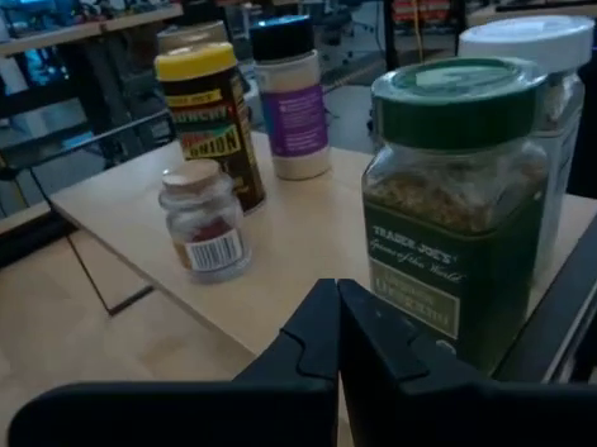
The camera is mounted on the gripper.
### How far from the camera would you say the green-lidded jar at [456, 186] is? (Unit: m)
It's roughly 0.106 meters from the lens.

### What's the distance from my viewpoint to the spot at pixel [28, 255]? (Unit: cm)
It's about 59.3 centimeters away.

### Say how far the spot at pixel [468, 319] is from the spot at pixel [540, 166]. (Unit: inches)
Around 1.9 inches.

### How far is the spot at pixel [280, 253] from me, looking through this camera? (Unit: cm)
Its depth is about 23.9 centimeters.

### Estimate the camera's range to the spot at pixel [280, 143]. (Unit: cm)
Looks like 30.4 centimeters.

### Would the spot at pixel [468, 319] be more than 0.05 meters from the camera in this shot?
Yes.

